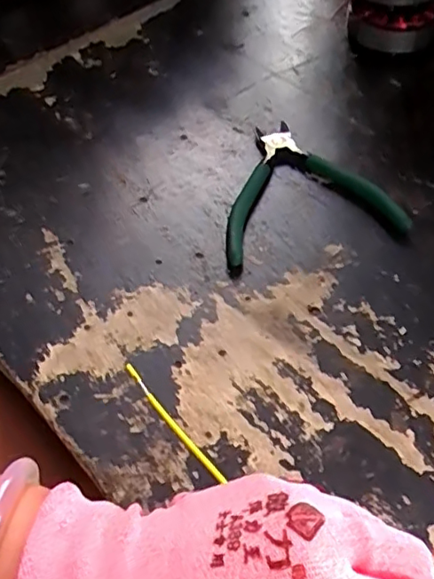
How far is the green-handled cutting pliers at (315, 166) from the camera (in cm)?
44.1
